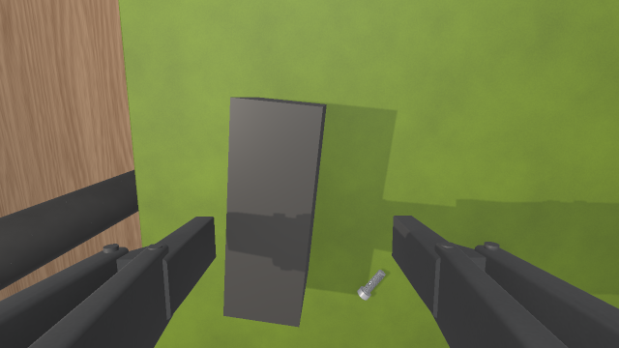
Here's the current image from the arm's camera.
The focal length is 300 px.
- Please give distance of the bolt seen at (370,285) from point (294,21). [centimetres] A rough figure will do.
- 19 cm.
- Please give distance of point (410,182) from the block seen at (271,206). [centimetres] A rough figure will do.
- 10 cm.
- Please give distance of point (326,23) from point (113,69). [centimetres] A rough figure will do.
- 110 cm.
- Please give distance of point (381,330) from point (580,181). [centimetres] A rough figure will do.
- 17 cm.
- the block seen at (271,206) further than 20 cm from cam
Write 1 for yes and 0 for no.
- 0
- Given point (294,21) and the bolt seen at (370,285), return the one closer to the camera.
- Point (294,21).
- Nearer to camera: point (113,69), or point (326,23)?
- Point (326,23).
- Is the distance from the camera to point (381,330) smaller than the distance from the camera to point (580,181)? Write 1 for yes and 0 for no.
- 0
